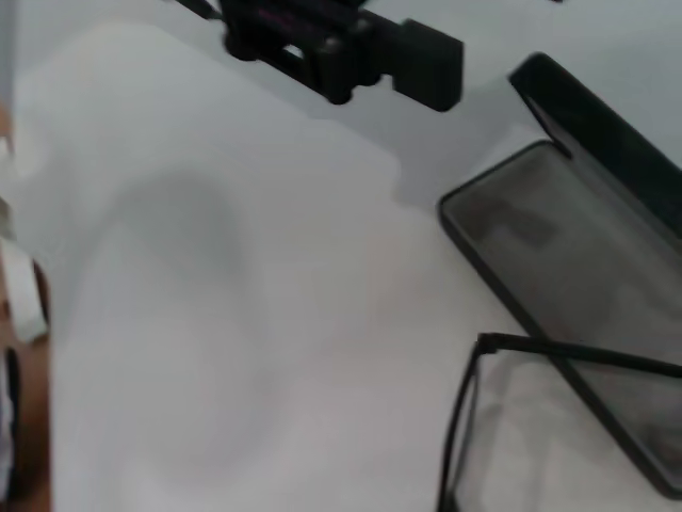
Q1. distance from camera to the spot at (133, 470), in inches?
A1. 10.9 inches.

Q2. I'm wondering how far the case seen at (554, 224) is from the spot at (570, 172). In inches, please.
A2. 1.2 inches.

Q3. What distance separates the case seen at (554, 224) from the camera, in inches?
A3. 11.6 inches.

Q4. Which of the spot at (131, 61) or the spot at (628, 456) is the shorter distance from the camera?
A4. The spot at (628, 456).

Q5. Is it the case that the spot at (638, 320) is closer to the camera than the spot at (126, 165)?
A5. Yes.

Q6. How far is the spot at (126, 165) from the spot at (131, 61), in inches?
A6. 3.4 inches.

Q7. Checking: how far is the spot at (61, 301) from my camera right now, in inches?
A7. 12.9 inches.

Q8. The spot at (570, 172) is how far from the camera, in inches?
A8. 12.0 inches.

